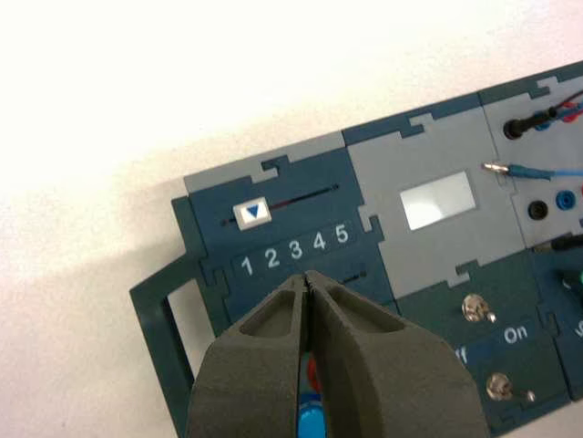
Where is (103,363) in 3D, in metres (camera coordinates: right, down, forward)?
(-0.141, 0.108, 0.289)

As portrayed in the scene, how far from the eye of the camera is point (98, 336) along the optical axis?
28.9 centimetres

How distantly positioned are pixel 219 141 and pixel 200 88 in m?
0.05

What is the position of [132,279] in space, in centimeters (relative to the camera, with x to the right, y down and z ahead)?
(-12.1, 4.6, 29.6)

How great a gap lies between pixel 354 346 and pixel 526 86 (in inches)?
10.41

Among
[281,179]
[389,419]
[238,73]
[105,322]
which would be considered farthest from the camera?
[238,73]

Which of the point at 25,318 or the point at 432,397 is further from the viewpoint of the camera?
the point at 25,318

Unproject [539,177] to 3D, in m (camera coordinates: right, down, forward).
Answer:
(0.156, -0.026, 0.252)

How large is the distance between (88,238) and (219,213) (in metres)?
0.13

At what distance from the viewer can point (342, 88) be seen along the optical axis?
13.20 inches

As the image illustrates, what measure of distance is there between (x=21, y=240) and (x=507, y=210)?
0.34m

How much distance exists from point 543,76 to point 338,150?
15.7 cm

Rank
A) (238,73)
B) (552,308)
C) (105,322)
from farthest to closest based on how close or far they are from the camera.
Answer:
1. (238,73)
2. (105,322)
3. (552,308)

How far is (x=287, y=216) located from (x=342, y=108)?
14.5cm

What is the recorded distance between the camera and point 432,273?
0.820 feet

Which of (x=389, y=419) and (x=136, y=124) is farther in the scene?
(x=136, y=124)

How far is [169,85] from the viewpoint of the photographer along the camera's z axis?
0.31 m

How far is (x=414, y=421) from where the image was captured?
6.9 centimetres

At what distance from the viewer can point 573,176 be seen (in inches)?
10.75

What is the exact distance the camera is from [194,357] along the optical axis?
29.8 cm

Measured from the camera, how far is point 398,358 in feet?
0.25

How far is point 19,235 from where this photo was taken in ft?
0.93
